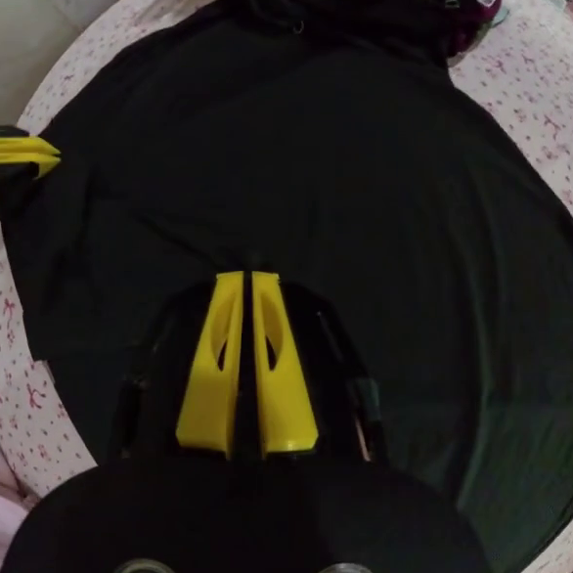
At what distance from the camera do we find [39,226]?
211 mm

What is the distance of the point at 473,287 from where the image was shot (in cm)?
19.4

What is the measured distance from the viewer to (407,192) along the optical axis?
204mm

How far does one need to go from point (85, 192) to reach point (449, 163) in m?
0.345

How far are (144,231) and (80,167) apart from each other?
4.91 inches

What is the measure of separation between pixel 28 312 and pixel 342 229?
0.321 m

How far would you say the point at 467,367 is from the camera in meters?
0.187

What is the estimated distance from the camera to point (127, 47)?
0.230 metres

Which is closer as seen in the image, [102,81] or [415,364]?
[415,364]

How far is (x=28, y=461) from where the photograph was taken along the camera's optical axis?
0.193 metres

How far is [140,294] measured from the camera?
20.3 centimetres

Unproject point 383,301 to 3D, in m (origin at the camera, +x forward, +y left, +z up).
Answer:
(0.196, -0.071, -0.011)

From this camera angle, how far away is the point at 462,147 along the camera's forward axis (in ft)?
0.674

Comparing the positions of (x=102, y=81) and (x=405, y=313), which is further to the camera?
(x=102, y=81)

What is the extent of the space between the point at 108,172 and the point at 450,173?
320 millimetres

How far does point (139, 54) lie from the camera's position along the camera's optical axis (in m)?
0.231

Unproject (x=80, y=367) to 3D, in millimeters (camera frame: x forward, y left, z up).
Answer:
(197, 185, -77)

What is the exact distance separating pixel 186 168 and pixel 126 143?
0.276ft

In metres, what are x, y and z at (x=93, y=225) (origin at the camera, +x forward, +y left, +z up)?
(0.213, 0.181, 0.058)

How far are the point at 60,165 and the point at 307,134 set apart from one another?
274 mm
